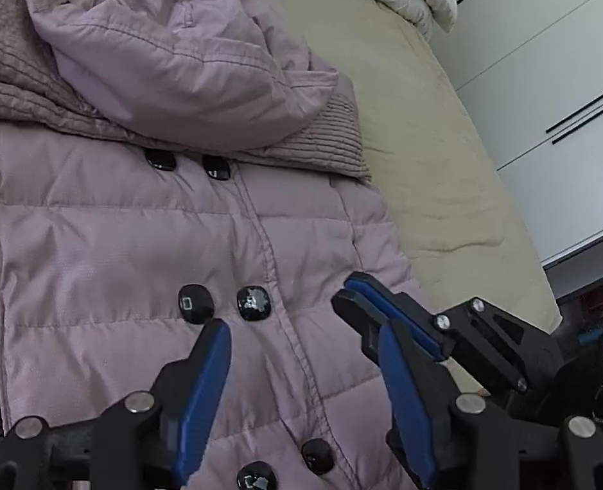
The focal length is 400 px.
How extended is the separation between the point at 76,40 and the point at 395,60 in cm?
80.4

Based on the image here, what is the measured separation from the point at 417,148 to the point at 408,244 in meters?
0.257

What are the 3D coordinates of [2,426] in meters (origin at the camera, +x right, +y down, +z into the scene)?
(-0.136, 0.085, 0.126)

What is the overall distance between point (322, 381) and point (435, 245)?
0.324 metres

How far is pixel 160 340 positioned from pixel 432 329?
14.4 cm

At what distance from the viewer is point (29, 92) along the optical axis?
7.31 inches

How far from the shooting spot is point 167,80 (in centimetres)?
21.6

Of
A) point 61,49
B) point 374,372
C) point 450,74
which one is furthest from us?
point 450,74

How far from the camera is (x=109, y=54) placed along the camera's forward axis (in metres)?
0.194

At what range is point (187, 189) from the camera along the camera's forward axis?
26.4 centimetres

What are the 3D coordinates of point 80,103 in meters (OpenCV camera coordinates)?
(-0.145, -0.091, 0.216)

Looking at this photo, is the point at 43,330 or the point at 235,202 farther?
the point at 235,202

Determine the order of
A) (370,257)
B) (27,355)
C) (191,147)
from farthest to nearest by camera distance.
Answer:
1. (370,257)
2. (191,147)
3. (27,355)

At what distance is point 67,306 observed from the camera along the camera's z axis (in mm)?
179

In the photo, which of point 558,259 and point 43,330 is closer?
point 43,330

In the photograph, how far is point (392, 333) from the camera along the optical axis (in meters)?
0.104

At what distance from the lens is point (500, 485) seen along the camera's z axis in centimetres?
5.2

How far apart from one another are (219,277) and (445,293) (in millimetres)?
344

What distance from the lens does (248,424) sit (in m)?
0.222

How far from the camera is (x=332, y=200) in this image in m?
0.382

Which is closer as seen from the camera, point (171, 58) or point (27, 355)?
point (27, 355)

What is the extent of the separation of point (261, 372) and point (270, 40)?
11.14 inches

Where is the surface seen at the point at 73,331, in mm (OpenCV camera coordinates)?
(-117, 46, 175)
